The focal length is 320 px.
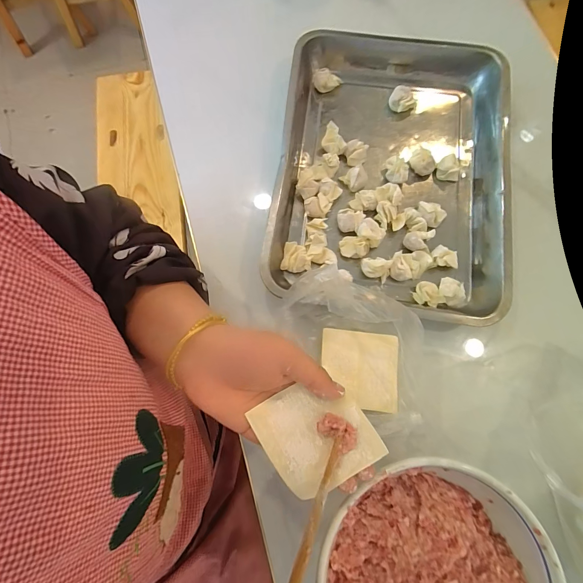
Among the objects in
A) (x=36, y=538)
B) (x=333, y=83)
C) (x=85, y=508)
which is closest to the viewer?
(x=36, y=538)

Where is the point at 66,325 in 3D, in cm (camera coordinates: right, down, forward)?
(-13.4, 2.0, 18.8)

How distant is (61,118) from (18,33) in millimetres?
314

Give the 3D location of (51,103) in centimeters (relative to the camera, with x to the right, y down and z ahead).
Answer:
(-89.2, -70.0, 117.7)

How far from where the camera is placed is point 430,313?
351mm

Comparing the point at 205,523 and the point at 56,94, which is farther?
the point at 56,94

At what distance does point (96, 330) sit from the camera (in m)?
0.210

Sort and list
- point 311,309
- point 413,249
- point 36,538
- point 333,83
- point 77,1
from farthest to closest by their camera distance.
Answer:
point 77,1
point 333,83
point 413,249
point 311,309
point 36,538

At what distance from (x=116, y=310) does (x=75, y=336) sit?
0.081 metres

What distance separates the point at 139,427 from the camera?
223mm

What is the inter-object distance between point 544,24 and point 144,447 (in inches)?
45.89

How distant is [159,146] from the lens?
74.9 centimetres

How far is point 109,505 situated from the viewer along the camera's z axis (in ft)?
0.629

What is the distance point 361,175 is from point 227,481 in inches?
19.67

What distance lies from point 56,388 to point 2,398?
0.026 metres

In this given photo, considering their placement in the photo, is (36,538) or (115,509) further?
(115,509)

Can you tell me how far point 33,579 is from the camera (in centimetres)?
15.4

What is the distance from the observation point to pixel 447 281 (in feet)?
1.216

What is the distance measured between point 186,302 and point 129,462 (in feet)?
0.398

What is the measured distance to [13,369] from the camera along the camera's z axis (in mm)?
156

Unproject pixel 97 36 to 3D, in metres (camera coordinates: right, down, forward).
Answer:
(-0.752, -0.989, 1.224)

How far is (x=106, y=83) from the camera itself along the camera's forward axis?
764 millimetres

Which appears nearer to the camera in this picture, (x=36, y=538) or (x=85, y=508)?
(x=36, y=538)
